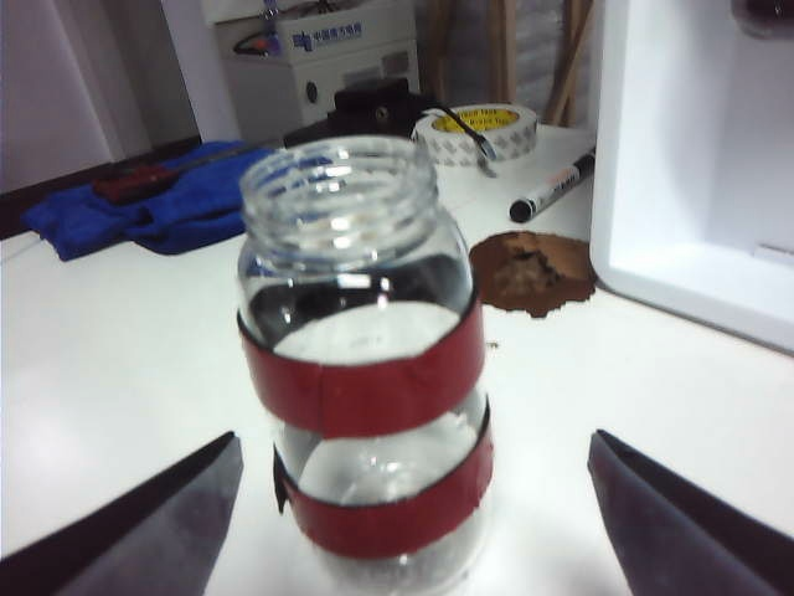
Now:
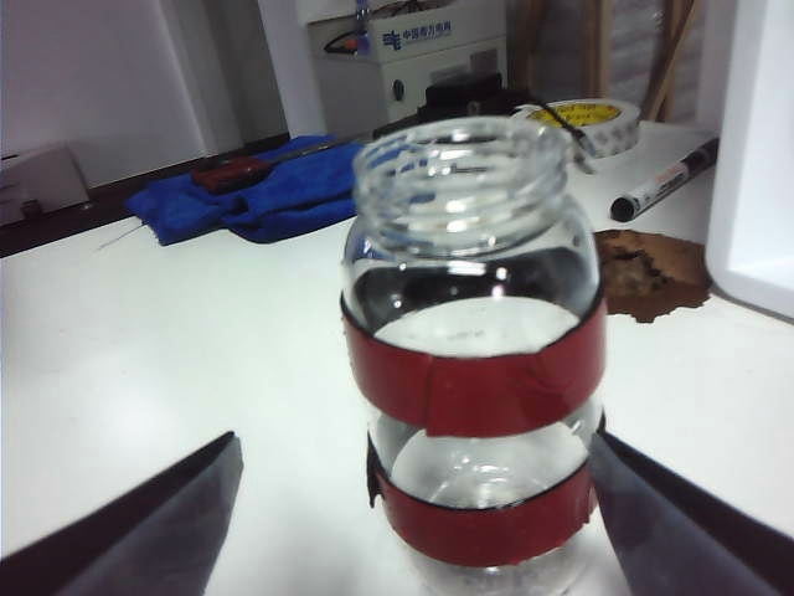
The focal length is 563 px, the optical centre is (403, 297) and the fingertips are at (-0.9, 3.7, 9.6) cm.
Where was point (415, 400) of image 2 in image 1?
[310, 408]
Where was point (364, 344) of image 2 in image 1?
[260, 358]
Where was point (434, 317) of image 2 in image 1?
[325, 328]
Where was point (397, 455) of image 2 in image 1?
[306, 462]
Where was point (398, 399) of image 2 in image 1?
[295, 408]
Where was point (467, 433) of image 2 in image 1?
[360, 435]
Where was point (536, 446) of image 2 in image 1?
[435, 439]
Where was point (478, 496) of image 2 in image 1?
[387, 492]
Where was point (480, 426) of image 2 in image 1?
[371, 427]
